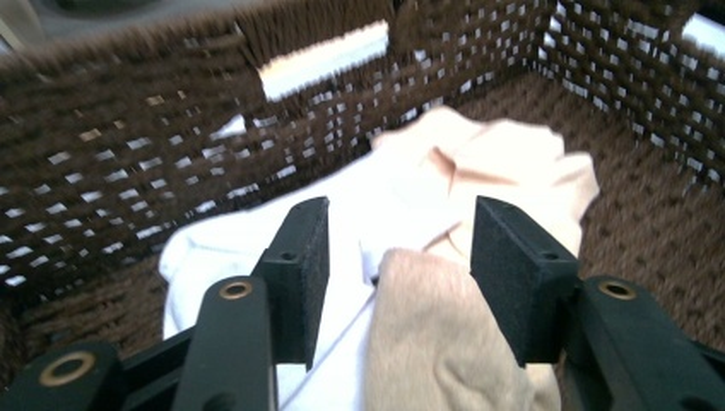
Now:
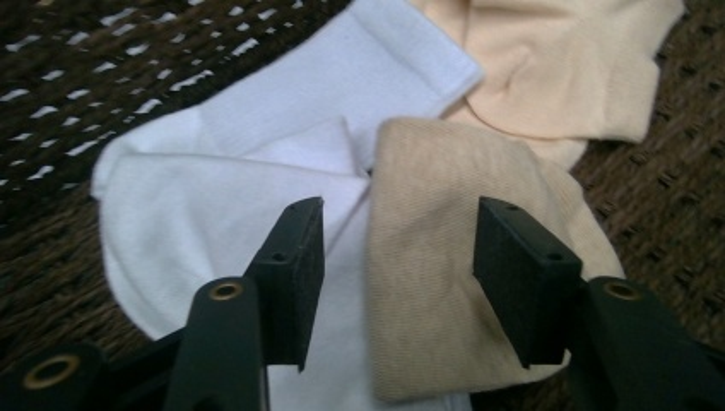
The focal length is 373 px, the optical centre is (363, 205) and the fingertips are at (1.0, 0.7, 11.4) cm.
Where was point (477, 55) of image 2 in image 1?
[458, 203]
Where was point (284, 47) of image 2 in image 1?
[316, 175]
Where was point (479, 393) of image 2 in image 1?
out of view
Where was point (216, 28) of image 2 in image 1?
[271, 159]
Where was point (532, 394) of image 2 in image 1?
out of view
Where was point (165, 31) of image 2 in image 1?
[239, 161]
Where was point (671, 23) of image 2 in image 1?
[591, 198]
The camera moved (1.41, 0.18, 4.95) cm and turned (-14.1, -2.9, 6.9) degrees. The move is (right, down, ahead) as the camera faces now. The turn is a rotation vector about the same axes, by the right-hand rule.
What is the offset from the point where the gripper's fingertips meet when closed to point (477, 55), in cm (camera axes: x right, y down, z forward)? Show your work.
Same point in image 1: (458, 203)
Lens distortion: small
With the camera's turn undone = (458, 203) rotated by (14.1, 2.9, -6.9) degrees = (476, 95)
Shift in y = 95 - 55 = 40 px
Pixels from centre = 95 - 205 = -110 px
Depth = (focal length * move down - pixels from centre * move ahead) / shift = (373 * 0.18 - (-110) * 4.95) / 40 = (67.14 - (-544.5)) / 40 = 611.64 / 40 = 15.3 cm
Right of the camera = (x - centre x) * depth / focal length = (477 - 363) * 15.3 / 373 = 4.7 cm
Down from the camera = (y - centre y) * depth / focal length = (55 - 205) * 15.3 / 373 = -6.2 cm
From the fingertips = (right, down, depth) - fingertips = (4.7, -6.2, 15.3) - (1.0, 0.7, 11.4) = (3.7, -6.9, 3.9) cm
Between the fingers? no
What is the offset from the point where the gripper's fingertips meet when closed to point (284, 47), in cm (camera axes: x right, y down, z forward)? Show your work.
Same point in image 1: (316, 175)
Lens distortion: small
With the camera's turn undone = (316, 175) rotated by (14.1, 2.9, -6.9) degrees = (324, 85)
Shift in x = 324 - 284 = 40 px
Pixels from centre = 324 - 363 = -39 px
Depth = (focal length * move right - pixels from centre * move ahead) / shift = (373 * 1.41 - (-39) * 4.95) / 40 = (525.93 - (-193.05)) / 40 = 718.98 / 40 = 18.0 cm
Right of the camera = (x - centre x) * depth / focal length = (284 - 363) * 18.0 / 373 = -3.8 cm
Down from the camera = (y - centre y) * depth / focal length = (47 - 205) * 18.0 / 373 = -7.6 cm
From the fingertips = (right, down, depth) - fingertips = (-3.8, -7.6, 18.0) - (1.0, 0.7, 11.4) = (-4.8, -8.3, 6.6) cm
Between the fingers? no
